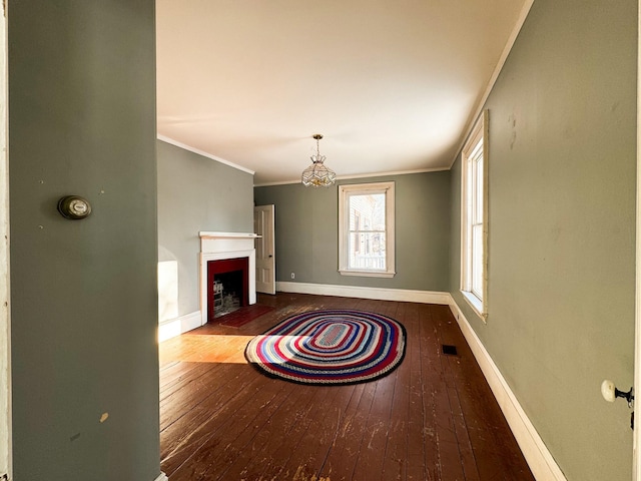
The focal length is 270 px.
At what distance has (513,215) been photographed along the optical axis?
1.72 meters

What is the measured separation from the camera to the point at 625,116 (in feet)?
2.63

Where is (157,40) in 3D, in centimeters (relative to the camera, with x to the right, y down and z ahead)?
(-103, -126, 170)

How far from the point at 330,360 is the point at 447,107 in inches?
106

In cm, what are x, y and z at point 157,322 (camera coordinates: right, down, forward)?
(-75, 38, 124)

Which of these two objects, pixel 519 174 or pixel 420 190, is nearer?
pixel 519 174

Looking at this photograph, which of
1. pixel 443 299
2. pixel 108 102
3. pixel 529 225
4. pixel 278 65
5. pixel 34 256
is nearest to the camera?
pixel 34 256

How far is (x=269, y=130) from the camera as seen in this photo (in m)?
3.11

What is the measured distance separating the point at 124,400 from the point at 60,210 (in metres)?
0.78

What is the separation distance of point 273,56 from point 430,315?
3.96 meters

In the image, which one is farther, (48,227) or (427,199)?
(427,199)

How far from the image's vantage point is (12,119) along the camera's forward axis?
0.79 m

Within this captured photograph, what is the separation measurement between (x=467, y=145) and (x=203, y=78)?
2.84 m

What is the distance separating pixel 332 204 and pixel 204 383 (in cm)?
401

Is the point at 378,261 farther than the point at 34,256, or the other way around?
the point at 378,261

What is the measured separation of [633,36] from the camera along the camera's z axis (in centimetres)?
76

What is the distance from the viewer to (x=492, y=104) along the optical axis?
7.13 feet

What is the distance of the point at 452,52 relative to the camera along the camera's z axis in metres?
1.82

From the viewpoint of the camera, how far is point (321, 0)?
142cm

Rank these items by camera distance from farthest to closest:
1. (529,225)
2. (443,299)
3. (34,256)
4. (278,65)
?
(443,299) → (278,65) → (529,225) → (34,256)

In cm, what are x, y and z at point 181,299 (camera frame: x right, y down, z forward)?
(-184, 78, 357)

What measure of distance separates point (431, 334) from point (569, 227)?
2637 mm

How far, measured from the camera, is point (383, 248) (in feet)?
17.7
